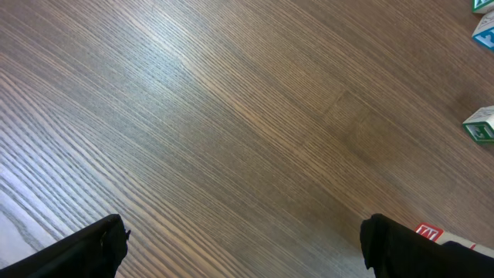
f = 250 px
The off-center distance of the green-lettered cube at column 479, row 123 from the gripper centerline is twenty-five centimetres to the right.
Ignoring sideways offset, the green-lettered cube at column 479, row 123 is ahead of the fingertips along the gripper's axis by eighteen centimetres.
